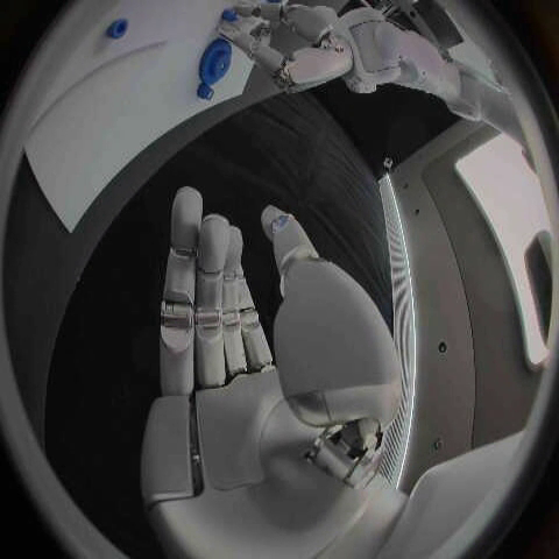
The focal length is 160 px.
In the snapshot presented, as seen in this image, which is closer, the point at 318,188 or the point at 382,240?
the point at 318,188

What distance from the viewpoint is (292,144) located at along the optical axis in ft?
3.32

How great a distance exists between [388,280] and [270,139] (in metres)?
1.55

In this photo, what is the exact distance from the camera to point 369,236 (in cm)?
137.1

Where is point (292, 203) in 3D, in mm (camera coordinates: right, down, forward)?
(105, -349, 862)

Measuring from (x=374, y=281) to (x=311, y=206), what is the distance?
80.1 cm

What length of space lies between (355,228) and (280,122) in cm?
94.9

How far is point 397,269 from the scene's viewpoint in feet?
4.87

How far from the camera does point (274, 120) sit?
38.34 inches

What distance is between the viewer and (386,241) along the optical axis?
1647mm

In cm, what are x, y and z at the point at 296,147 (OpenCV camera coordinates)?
(16.5, -80.2, 102.8)

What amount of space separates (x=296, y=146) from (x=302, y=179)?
0.953ft

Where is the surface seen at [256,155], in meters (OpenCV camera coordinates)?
(-0.103, -0.566, 0.790)

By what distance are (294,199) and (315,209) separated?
17.7cm

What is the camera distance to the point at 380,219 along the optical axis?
5.619 feet

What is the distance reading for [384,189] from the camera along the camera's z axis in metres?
2.07

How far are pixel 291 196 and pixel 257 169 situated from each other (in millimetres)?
233

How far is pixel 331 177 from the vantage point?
120.4 cm

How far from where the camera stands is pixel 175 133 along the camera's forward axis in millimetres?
173

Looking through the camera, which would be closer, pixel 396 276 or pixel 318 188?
pixel 318 188

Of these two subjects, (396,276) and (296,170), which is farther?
(396,276)
